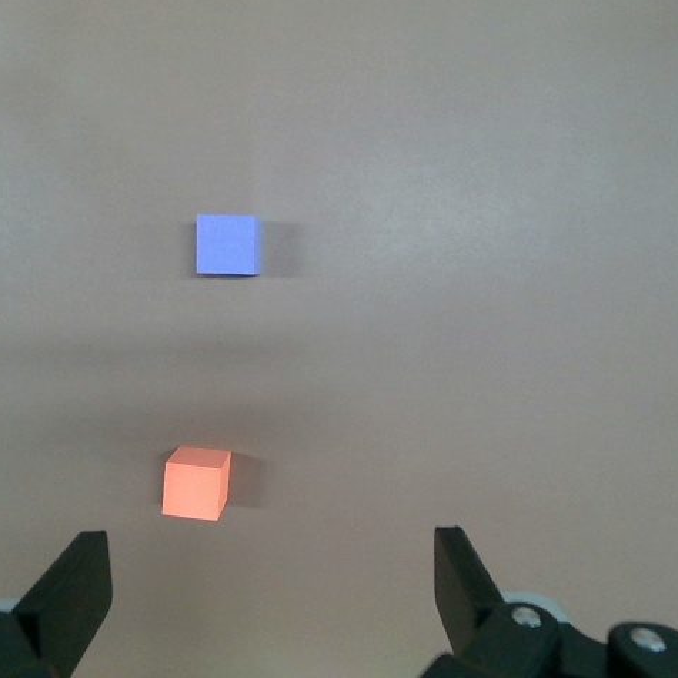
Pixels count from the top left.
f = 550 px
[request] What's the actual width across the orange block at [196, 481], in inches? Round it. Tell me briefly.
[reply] To grasp the orange block at [196, 481], the gripper must open about 3 in.
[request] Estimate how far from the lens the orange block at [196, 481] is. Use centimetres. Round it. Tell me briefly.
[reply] The orange block at [196, 481] has a depth from the camera of 60 cm.
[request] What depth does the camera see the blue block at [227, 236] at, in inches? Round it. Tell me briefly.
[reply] In camera coordinates, the blue block at [227, 236] has a depth of 22 in.
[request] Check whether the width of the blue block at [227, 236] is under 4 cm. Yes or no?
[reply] No
